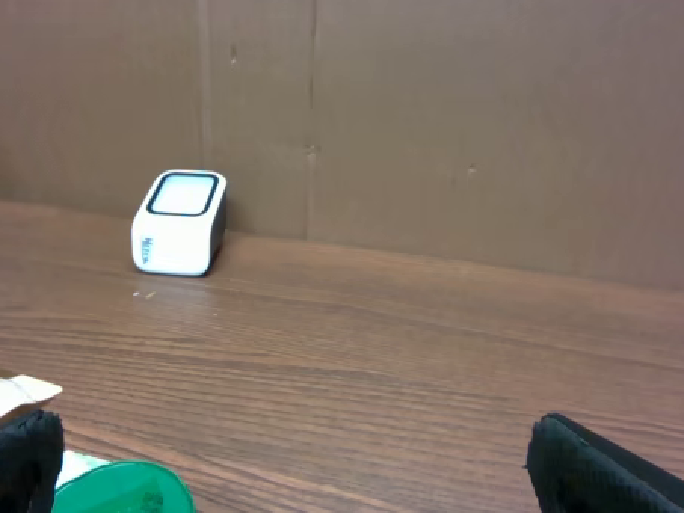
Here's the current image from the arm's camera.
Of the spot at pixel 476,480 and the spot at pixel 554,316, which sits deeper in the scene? the spot at pixel 554,316
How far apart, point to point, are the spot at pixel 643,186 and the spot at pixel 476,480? 0.392 meters
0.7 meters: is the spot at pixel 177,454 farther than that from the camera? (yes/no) no
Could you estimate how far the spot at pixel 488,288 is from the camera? 0.558 meters
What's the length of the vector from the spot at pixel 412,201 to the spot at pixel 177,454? 0.403 meters
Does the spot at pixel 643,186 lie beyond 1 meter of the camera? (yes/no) no
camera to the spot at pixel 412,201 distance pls 0.605 meters
